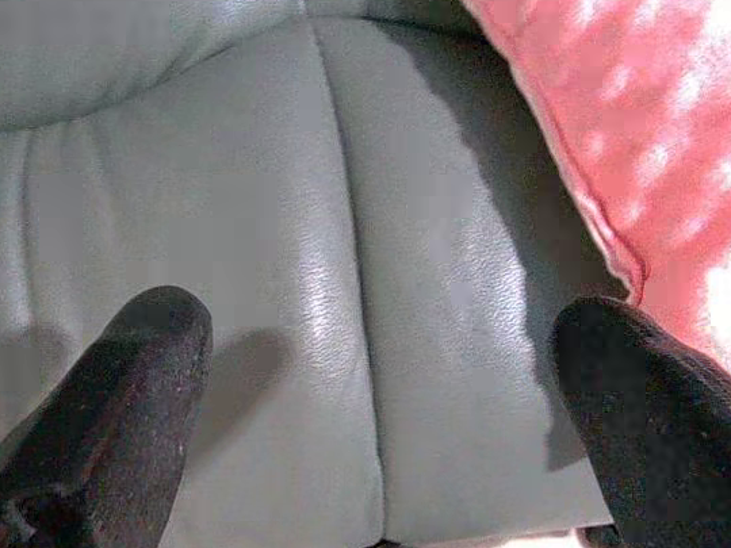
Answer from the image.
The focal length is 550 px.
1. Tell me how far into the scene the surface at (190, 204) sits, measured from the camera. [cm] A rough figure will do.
About 21 cm
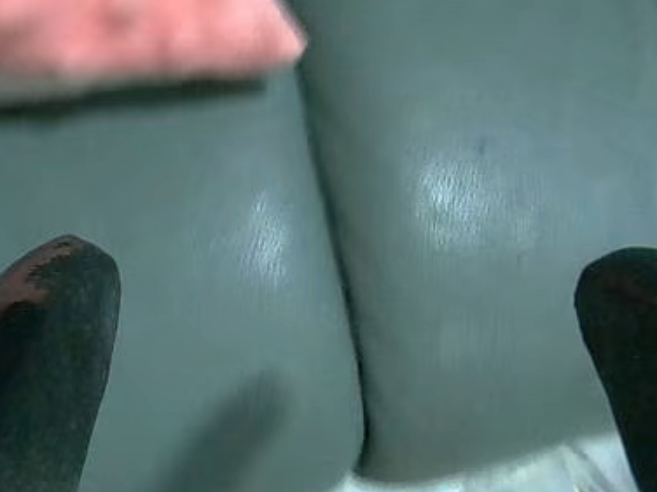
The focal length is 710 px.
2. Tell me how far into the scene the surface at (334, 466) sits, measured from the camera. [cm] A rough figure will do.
About 27 cm
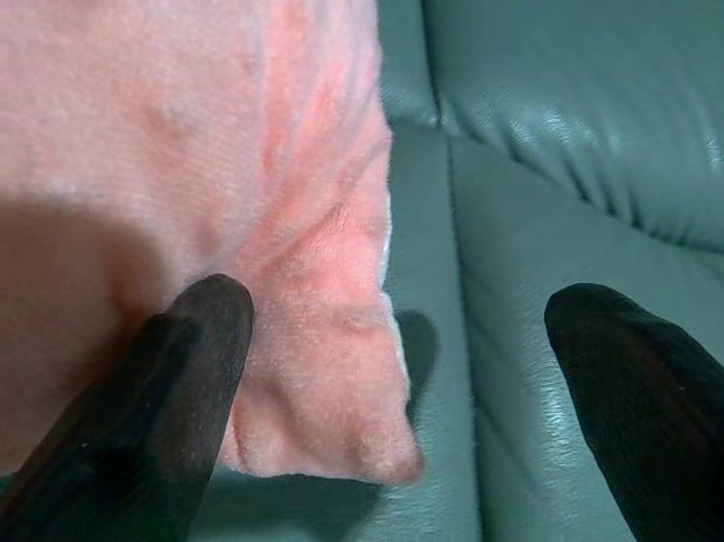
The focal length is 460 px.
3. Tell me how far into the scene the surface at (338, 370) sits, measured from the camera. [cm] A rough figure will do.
About 11 cm
